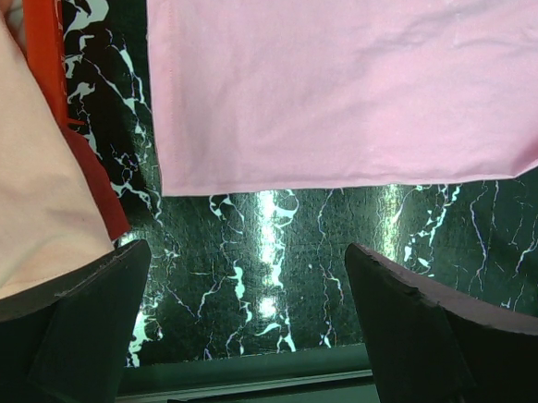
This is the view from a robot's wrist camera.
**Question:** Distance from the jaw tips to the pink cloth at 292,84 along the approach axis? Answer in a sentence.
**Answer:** Ignoring sideways offset, the pink cloth at 292,84 is ahead of the fingertips along the approach axis by 17.6 cm.

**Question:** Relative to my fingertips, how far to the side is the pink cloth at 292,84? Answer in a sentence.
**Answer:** To line the gripper up with the pink cloth at 292,84, it needs to move 3.3 cm right.

